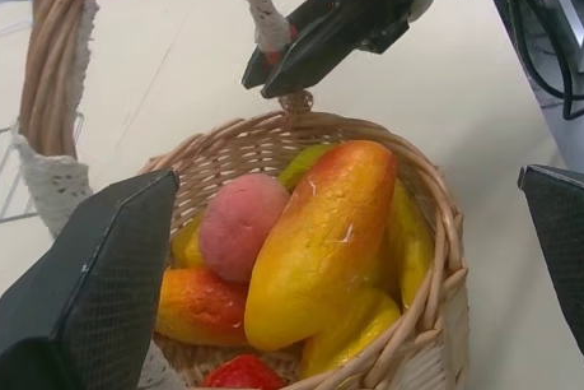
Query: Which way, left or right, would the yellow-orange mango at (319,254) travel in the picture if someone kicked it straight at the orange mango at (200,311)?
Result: Left.
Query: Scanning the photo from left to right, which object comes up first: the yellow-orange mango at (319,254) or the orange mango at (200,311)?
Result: The orange mango.
